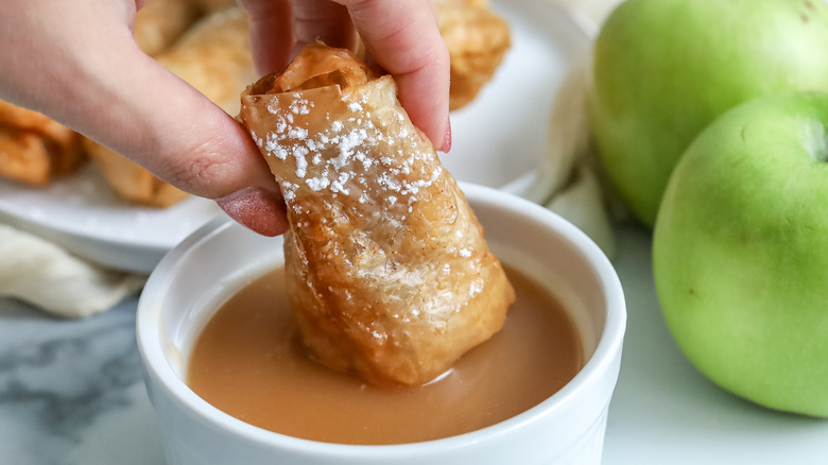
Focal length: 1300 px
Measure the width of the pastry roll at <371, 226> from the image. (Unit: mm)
38 millimeters

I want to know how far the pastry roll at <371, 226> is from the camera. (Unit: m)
0.262 meters

